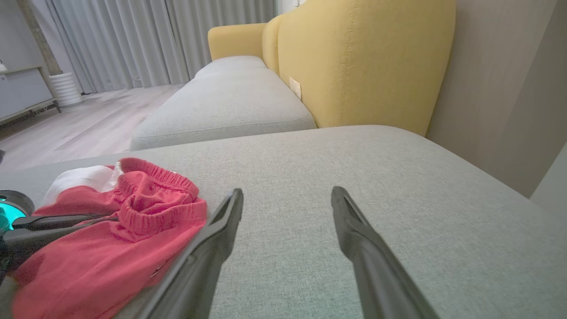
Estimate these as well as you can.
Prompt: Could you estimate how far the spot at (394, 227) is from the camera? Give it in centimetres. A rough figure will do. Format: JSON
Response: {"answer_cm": 22}

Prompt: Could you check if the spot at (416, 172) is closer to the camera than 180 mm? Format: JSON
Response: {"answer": false}

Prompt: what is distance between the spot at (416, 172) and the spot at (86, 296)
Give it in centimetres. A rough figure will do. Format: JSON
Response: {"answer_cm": 37}

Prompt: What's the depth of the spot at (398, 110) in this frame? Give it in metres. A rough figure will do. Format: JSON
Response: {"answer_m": 0.59}

